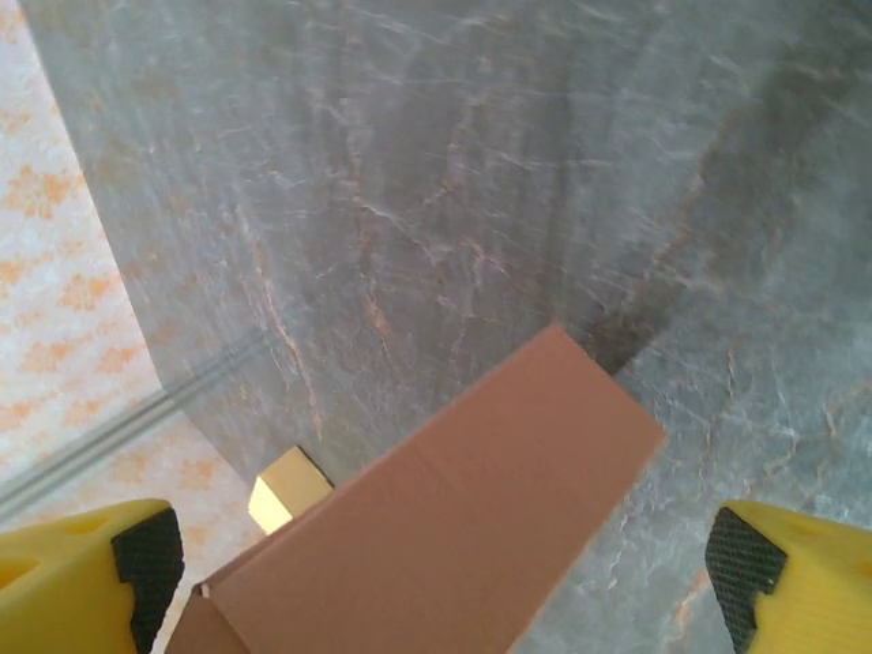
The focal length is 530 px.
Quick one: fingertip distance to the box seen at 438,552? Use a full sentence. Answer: Measured at the fingertips, my distance to the box seen at 438,552 is 0.6 in.
